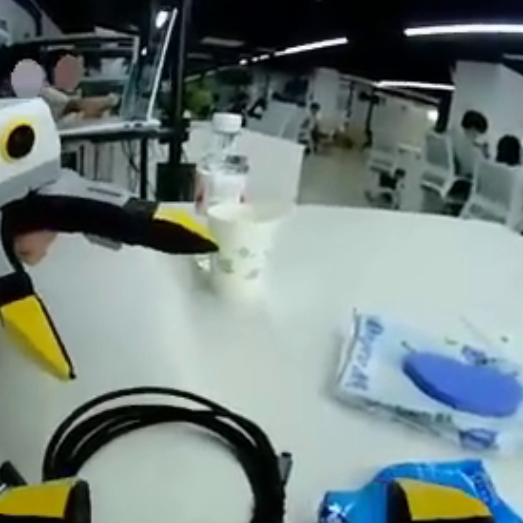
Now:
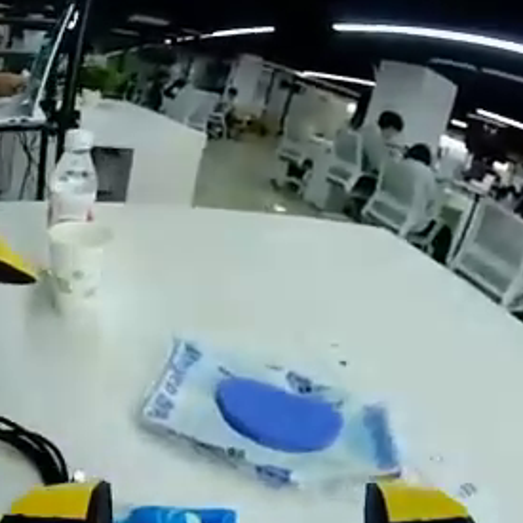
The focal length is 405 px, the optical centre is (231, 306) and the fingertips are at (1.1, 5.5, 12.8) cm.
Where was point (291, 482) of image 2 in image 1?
[494, 444]
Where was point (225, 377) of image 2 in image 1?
[407, 351]
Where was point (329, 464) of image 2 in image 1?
out of view
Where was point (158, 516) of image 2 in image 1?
[419, 470]
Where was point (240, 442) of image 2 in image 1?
[442, 408]
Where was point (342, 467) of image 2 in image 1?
out of view
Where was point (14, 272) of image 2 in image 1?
[192, 238]
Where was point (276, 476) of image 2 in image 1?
[480, 440]
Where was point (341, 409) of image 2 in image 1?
[519, 379]
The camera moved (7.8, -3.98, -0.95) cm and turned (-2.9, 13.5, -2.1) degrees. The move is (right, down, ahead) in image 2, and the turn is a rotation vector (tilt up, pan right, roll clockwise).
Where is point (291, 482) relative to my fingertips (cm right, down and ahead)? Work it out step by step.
In image 1: (494, 444)
Lens distortion: too large to triangulate
Depth by eye ≈ 28.0 cm
Right of the camera ≈ 4.5 cm
Down from the camera ≈ 13.1 cm
Offset = (right, down, depth) - fingertips = (4.5, 13.1, 28.0) - (1.1, 5.5, 12.8) = (3.4, 7.6, 15.2) cm
Between the fingers? no
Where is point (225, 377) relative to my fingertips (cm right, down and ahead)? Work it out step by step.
In image 1: (407, 351)
Lens distortion: too large to triangulate
Depth by eye ≈ 36.8 cm
Right of the camera = (x - centre x) * depth / focal length = (225 - 231) * 36.8 / 405 = -0.5 cm
Down from the camera = (y - centre y) * depth / focal length = (377 - 306) * 36.8 / 405 = 6.5 cm
Offset = (right, down, depth) - fingertips = (-0.5, 6.5, 36.8) - (1.1, 5.5, 12.8) = (-1.6, 1.0, 24.0) cm
Between the fingers? no
